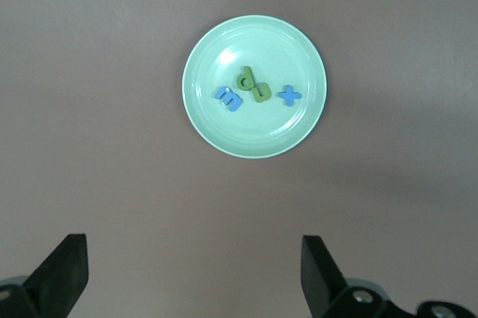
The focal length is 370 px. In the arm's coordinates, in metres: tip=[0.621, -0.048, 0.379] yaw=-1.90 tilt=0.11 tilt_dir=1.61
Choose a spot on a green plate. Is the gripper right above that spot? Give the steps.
Green plate: pixel (223, 133)
Where the gripper would land: (235, 128)
Error right in the image ~ -0.018 m
Error up in the image ~ -0.007 m
Image right, in the arm's axes = (cos(yaw), sin(yaw)) = (cos(-1.90), sin(-1.90)) = (-0.323, -0.946)
Image up, in the arm's axes = (-sin(yaw), cos(yaw)) = (0.946, -0.323)
Move = error right * image right + error up * image up = -0.018 * (-0.323, -0.946) + (-0.007) * (0.946, -0.323) = (-0.001, 0.019) m
Goal = tip + move = (0.621, -0.048) + (-0.001, 0.019) = (0.620, -0.029) m
Distance to move = sqrt((-0.001)**2 + 0.019**2) = 0.019 m
Lined up (within 0.02 m)? 0.019 < 0.02, so yes
